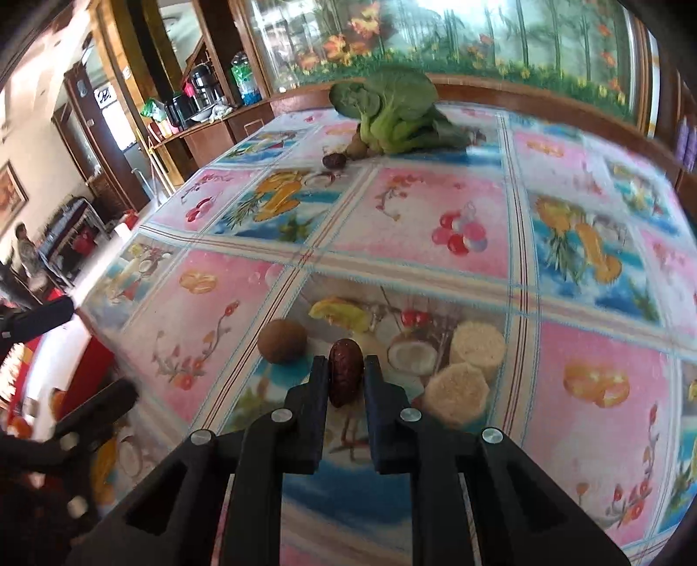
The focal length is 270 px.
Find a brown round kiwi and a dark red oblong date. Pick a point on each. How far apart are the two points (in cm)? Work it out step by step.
Brown round kiwi: at (282, 341), depth ≈ 12.8 cm
Dark red oblong date: at (346, 372), depth ≈ 11.2 cm
Gap in the image plane ≈ 3.3 cm
Depth gap = 12.8 - 11.2 = 1.6 cm
Distance = √(gap in the image plane² + depth gap²) = √(3.3² + 1.6²) = 3.7 cm
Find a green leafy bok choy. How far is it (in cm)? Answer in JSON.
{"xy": [392, 113], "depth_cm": 22.0}
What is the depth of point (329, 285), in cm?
16.1
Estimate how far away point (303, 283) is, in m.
0.17
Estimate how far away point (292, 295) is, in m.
0.16
